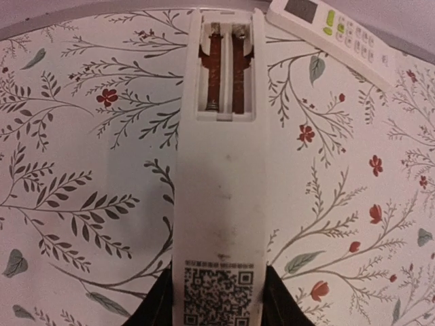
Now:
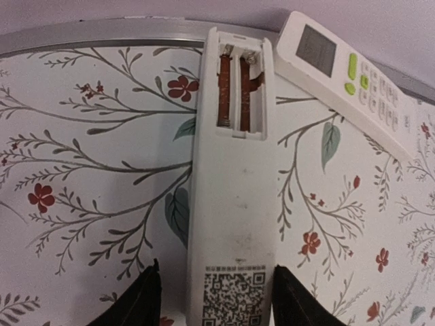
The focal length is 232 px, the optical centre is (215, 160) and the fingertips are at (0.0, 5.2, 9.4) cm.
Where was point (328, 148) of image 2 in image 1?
[315, 71]
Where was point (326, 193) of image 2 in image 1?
[315, 101]
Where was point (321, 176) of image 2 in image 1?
[310, 88]
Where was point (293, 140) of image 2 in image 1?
[286, 63]
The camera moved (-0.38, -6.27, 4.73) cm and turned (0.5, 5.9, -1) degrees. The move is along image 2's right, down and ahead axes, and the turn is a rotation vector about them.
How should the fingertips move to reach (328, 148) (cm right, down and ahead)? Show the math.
In image 1: (315, 71)
Lens distortion: too large to triangulate
Estimated depth ≈ 13.1 cm
Right of the camera ≈ 6.9 cm
Down from the camera ≈ -0.7 cm
Offset = (right, down, depth) - fingertips = (6.9, -0.7, 13.1) - (0.0, 5.2, 9.4) = (6.9, -5.9, 3.7) cm
Would the fingertips close on that exact spot? no
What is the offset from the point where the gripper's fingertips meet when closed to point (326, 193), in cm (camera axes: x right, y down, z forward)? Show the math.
In image 1: (315, 101)
Lens distortion: too large to triangulate
Estimated depth ≈ 12.4 cm
Right of the camera ≈ 6.5 cm
Down from the camera ≈ 2.0 cm
Offset = (right, down, depth) - fingertips = (6.5, 2.0, 12.4) - (0.0, 5.2, 9.4) = (6.5, -3.2, 3.0) cm
Would the fingertips close on that exact spot? no
